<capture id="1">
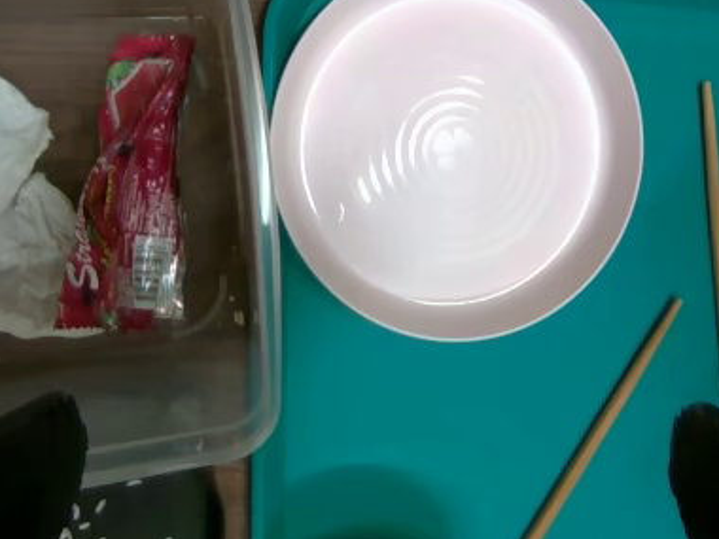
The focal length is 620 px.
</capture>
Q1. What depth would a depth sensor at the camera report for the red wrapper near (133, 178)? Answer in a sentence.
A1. The scene depth at the red wrapper near (133, 178) is 0.266 m.

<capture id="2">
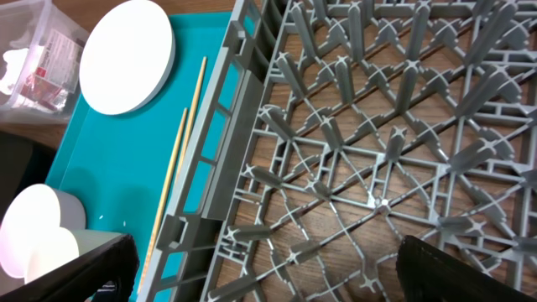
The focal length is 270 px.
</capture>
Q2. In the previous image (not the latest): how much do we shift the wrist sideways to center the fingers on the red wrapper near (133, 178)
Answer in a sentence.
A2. The left/right displacement of the red wrapper near (133, 178) relative to the tool tip is 0.107 m to the left.

